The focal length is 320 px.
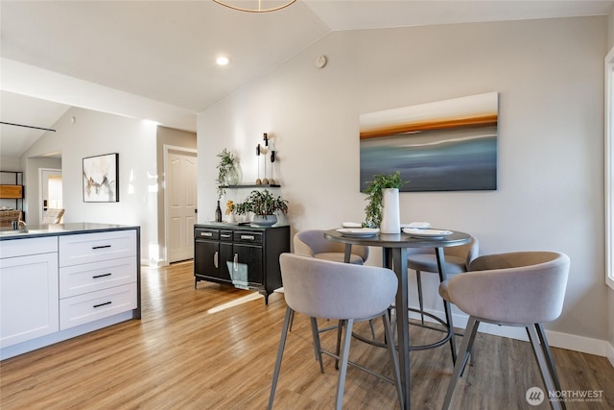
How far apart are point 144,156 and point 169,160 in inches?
16.4

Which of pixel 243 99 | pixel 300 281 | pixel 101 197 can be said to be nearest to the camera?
pixel 300 281

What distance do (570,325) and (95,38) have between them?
4.75 metres

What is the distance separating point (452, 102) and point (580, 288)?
1.76 m

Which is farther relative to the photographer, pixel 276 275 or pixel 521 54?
pixel 276 275

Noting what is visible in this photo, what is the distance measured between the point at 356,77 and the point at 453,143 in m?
1.23

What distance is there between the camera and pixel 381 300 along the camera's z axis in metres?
1.55

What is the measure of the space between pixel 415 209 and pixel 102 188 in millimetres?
6032

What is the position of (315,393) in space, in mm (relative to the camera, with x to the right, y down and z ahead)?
(47, 1094, 1852)

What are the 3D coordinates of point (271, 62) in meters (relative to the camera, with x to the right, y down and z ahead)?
(-0.43, -1.71, 3.82)

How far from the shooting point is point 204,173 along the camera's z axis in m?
4.60

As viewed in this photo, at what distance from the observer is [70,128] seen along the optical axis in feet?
22.6

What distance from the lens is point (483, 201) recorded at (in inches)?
107

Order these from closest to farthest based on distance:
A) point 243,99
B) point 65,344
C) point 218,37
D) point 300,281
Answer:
point 300,281 < point 65,344 < point 218,37 < point 243,99

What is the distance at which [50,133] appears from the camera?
24.3 ft

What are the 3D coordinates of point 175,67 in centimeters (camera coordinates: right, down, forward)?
(-150, -156, 361)

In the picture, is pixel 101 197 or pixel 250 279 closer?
pixel 250 279

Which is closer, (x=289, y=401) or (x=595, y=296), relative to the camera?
(x=289, y=401)

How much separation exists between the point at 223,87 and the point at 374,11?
7.10ft

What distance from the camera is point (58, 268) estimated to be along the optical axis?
8.03ft

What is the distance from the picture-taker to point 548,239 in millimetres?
2479

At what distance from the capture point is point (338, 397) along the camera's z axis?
1.43m

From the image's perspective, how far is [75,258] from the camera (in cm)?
255
